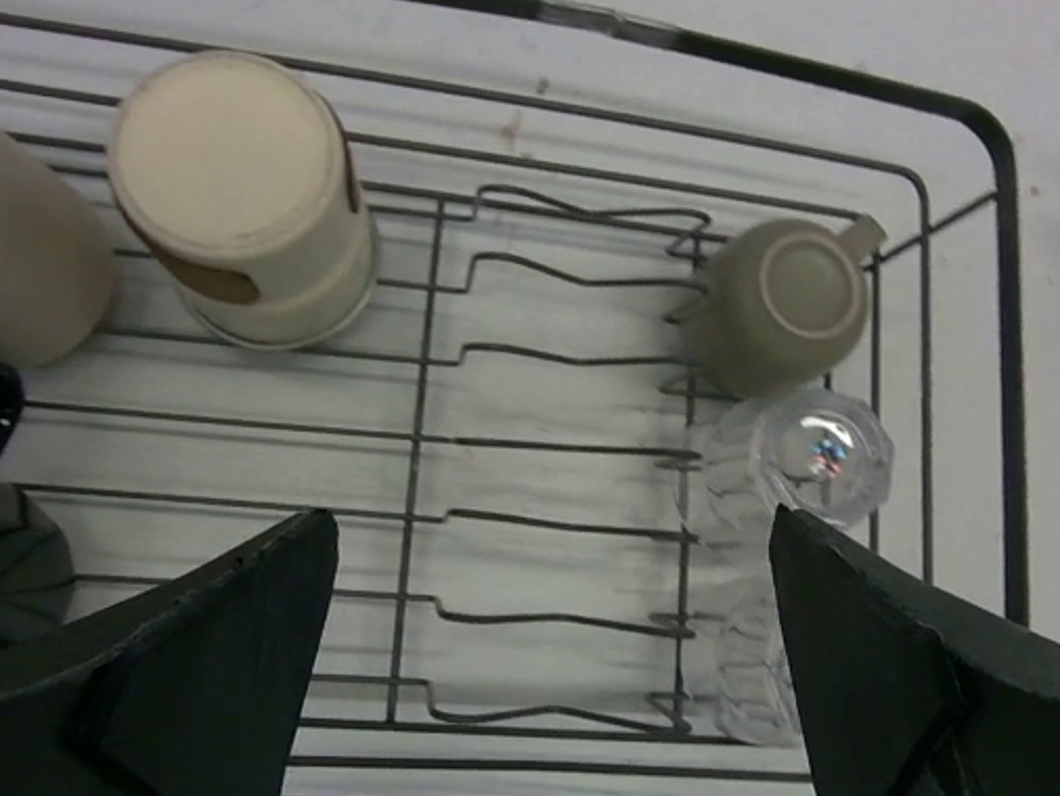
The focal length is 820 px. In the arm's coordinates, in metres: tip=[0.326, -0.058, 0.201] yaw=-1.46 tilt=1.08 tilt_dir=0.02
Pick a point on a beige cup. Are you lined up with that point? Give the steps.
Beige cup: pixel (231, 170)
Where the gripper would land if lowered vertically: (481, 604)
Error right in the image ≈ -0.082 m
Error up in the image ≈ 0.115 m
Image right, in the arm's axes = (cos(yaw), sin(yaw)) = (cos(-1.46), sin(-1.46)) = (0.111, -0.994)
Image up, in the arm's axes = (-sin(yaw), cos(yaw)) = (0.994, 0.111)
Move = error right · image right + error up · image up = -0.082 · (0.111, -0.994) + 0.115 · (0.994, 0.111) = (0.105, 0.094) m
New position = tip + move = (0.326, -0.058) + (0.105, 0.094) = (0.431, 0.036) m
Distance to move = √(0.105² + 0.094²) = 0.141 m
Lined up (within 0.02 m)? 0.141 ≥ 0.02, so no
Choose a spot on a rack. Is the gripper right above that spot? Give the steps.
Rack: pixel (468, 422)
Where the gripper would land if lowered vertically: (481, 604)
Error right in the image ≈ -0.009 m
Error up in the image ≈ 0.074 m
Image right, in the arm's axes = (cos(yaw), sin(yaw)) = (cos(-1.46), sin(-1.46)) = (0.111, -0.994)
Image up, in the arm's axes = (-sin(yaw), cos(yaw)) = (0.994, 0.111)
Move = error right · image right + error up · image up = -0.009 · (0.111, -0.994) + 0.074 · (0.994, 0.111) = (0.073, 0.017) m
New position = tip + move = (0.326, -0.058) + (0.073, 0.017) = (0.399, -0.041) m
Distance to move = √(0.073² + 0.017²) = 0.075 m
Lined up (within 0.02 m)? 0.075 ≥ 0.02, so no
